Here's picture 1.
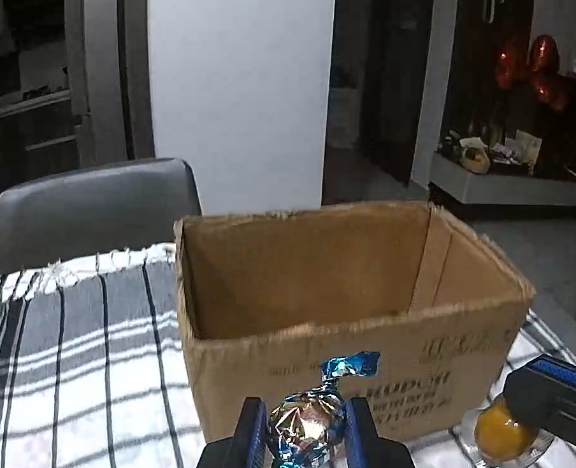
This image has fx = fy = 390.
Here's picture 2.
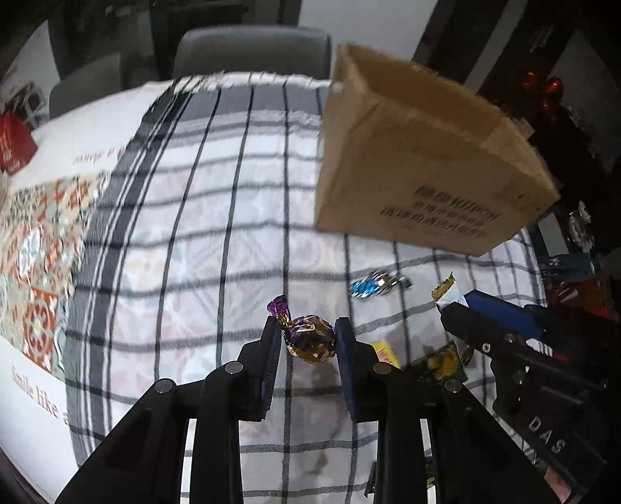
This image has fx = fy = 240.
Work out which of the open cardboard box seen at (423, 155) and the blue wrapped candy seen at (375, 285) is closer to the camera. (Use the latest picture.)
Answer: The open cardboard box.
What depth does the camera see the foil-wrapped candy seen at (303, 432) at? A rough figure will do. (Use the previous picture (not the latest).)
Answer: 101 millimetres.
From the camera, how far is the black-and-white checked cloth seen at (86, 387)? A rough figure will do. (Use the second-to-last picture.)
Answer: 330 millimetres.
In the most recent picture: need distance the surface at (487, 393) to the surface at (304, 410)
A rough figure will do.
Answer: 226 millimetres.
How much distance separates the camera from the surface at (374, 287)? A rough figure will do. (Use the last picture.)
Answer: 213 millimetres.
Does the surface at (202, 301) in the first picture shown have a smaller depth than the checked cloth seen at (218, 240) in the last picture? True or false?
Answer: False.
